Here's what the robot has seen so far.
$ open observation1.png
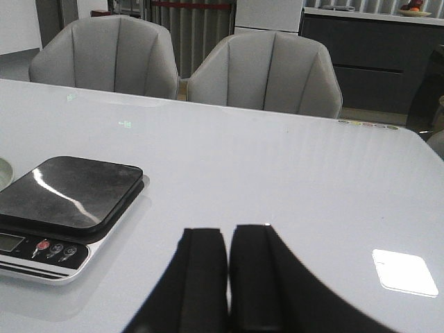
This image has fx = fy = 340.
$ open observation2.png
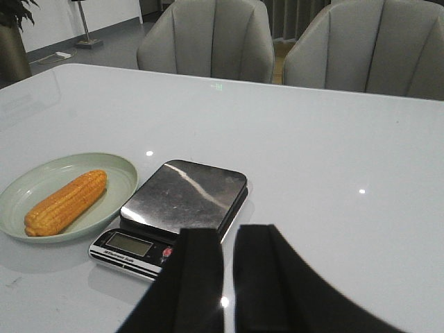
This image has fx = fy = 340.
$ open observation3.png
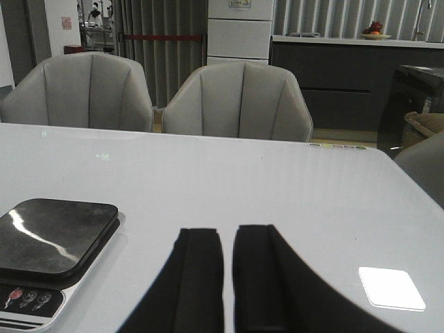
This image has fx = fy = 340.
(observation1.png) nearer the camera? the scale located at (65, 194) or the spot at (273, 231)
The spot at (273, 231).

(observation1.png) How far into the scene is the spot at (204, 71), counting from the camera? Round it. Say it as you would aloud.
Forty-four inches.

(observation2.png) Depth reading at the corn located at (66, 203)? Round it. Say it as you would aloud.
Eighteen inches.

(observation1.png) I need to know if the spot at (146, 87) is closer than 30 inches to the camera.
No.

